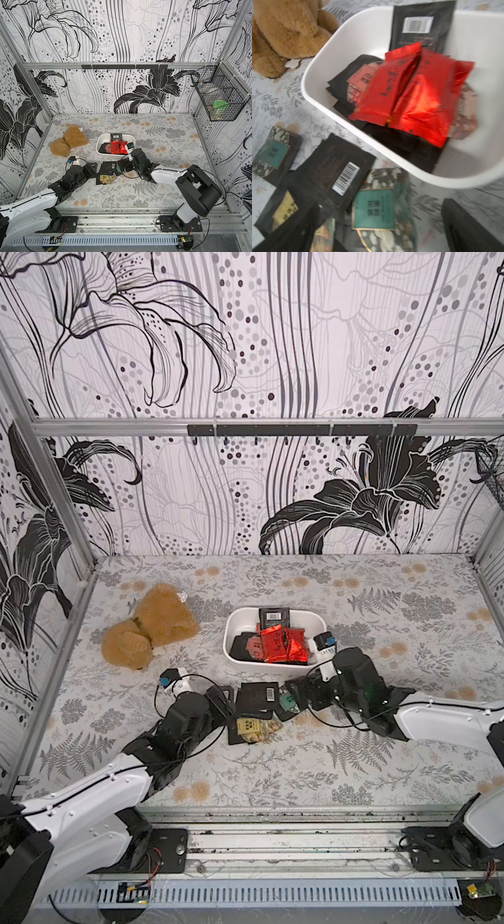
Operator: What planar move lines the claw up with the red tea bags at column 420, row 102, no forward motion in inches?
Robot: 1.4 inches to the right; 1.9 inches up
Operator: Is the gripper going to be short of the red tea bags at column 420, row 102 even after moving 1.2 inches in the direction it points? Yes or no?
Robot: Yes
